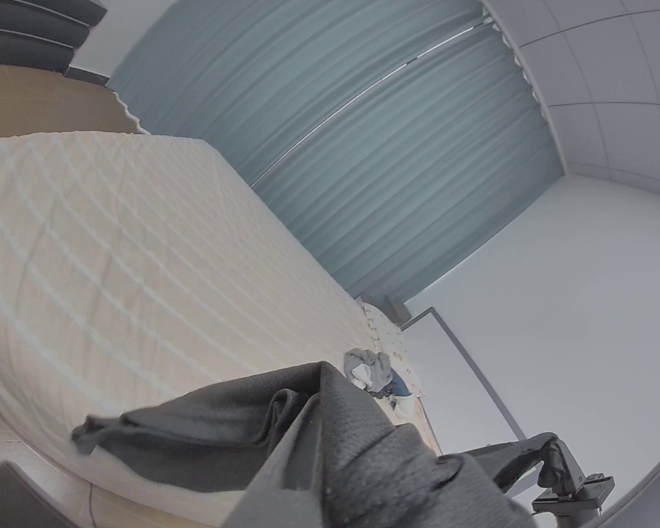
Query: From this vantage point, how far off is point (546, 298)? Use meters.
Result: Somewhere near 1.228 m.
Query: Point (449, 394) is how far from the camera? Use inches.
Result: Roughly 49.3 in from the viewpoint.
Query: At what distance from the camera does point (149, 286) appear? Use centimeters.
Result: Its depth is about 41.7 cm.
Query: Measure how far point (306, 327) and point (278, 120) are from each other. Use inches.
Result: They're about 58.4 in apart.
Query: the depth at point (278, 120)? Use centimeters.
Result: Around 158.5 cm.
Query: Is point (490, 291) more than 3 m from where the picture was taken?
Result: No
